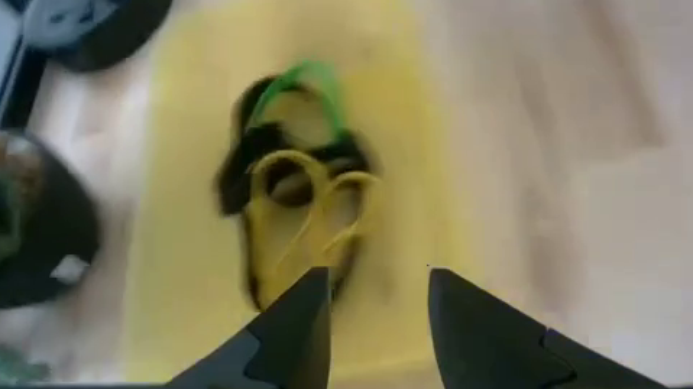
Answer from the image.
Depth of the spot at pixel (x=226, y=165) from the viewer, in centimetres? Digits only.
24.5
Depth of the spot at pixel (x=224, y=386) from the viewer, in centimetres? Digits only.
5.5
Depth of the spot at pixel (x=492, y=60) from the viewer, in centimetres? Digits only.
24.5
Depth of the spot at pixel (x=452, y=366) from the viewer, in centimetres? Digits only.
8.9
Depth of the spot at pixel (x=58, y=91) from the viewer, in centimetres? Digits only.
36.8
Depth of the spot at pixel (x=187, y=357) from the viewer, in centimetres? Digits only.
21.9
